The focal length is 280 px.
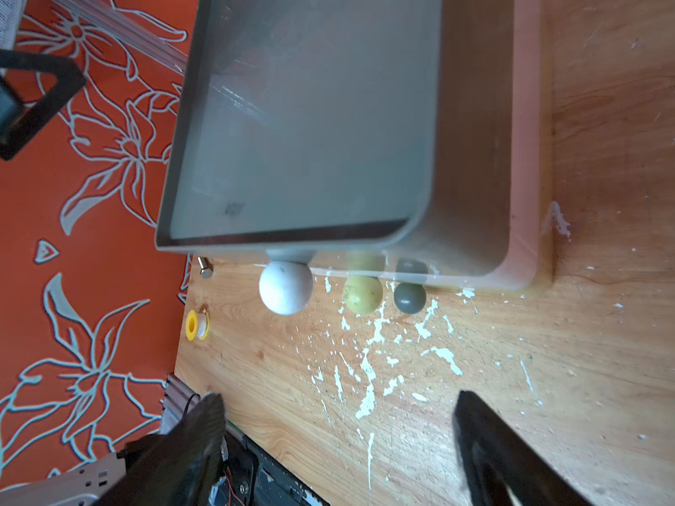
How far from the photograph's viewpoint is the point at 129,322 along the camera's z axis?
63.9cm

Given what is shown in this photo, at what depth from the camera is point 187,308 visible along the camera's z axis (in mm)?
708

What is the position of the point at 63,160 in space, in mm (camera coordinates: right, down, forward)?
(-545, -171, 570)

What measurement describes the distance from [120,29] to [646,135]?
35.78 inches

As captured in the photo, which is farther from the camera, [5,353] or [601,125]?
[5,353]

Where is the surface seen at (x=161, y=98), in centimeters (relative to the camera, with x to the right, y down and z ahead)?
(-42.7, -34.9, 68.9)

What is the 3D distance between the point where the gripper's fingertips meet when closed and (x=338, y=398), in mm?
275

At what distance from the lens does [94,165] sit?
1.978ft

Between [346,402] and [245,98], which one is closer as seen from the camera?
[245,98]

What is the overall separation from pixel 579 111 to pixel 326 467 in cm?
42.0

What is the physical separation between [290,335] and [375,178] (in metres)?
0.386

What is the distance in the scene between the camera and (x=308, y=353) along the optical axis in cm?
39.2

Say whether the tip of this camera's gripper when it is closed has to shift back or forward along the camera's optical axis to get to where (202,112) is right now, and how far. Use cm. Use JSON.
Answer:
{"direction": "forward", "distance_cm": 6.7}

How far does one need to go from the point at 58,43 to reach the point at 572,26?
0.862 metres

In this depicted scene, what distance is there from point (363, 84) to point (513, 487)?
10.6 centimetres

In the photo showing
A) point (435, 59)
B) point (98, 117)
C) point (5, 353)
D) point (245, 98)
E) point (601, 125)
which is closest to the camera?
point (435, 59)

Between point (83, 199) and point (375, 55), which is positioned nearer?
point (375, 55)

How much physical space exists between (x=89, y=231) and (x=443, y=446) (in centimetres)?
72.6

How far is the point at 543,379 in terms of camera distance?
213 millimetres

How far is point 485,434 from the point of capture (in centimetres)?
7.9

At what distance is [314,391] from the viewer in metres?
0.375

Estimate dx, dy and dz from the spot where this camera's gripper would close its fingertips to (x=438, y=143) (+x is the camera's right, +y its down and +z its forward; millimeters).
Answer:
(19, -71, -37)

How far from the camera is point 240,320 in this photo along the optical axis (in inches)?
20.92

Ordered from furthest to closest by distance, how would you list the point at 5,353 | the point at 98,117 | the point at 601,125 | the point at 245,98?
the point at 98,117, the point at 5,353, the point at 601,125, the point at 245,98

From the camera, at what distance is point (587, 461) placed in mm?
191

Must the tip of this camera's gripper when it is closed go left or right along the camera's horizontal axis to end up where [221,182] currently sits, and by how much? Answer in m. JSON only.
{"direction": "left", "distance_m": 0.055}

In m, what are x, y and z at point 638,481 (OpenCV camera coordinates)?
(0.187, 0.132, 0.174)
